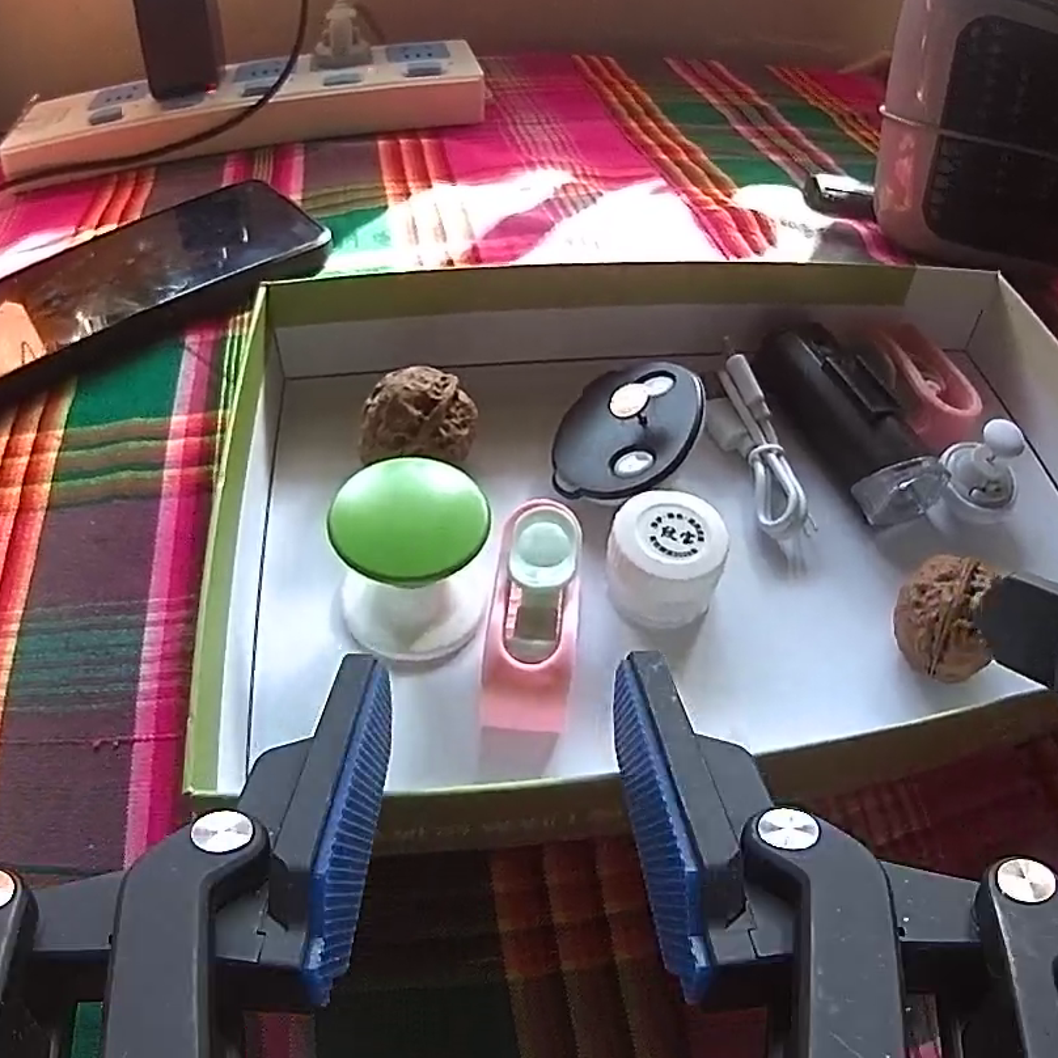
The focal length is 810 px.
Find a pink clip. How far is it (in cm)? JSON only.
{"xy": [532, 630], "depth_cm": 15.7}
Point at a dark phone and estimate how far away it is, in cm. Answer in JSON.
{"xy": [168, 269], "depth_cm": 26.6}
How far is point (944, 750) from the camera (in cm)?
14.1
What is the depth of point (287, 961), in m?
0.07
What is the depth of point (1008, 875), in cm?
6.4
